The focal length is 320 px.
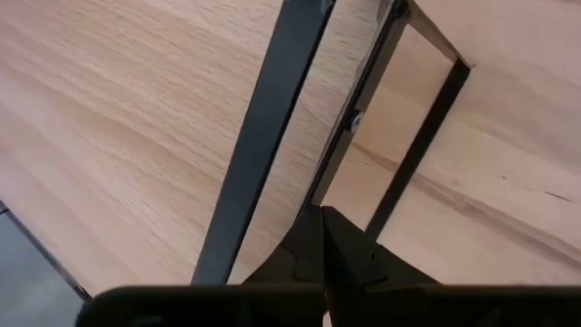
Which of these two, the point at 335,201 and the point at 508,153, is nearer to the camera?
the point at 508,153

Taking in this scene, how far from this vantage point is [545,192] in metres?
0.19

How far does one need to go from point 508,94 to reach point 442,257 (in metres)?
0.12

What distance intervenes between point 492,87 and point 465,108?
20 millimetres

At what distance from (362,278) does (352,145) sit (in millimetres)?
193

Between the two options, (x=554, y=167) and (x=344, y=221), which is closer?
(x=344, y=221)

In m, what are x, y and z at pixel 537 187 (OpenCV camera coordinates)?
(0.155, 0.015, 0.195)

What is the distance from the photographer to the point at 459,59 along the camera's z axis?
0.663ft

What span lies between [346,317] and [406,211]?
17.9cm

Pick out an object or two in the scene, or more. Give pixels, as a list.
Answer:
- thin black frame bar (325,185)

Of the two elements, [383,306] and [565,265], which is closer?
[383,306]

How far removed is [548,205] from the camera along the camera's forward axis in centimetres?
19.3

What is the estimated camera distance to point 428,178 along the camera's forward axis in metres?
0.23

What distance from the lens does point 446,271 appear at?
23.0cm

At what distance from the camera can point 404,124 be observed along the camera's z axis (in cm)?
22.7

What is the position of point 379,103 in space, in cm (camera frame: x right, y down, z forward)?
(6.6, -4.4, 23.4)

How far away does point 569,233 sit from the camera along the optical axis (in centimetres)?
19.1

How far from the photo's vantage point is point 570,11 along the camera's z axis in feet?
0.57
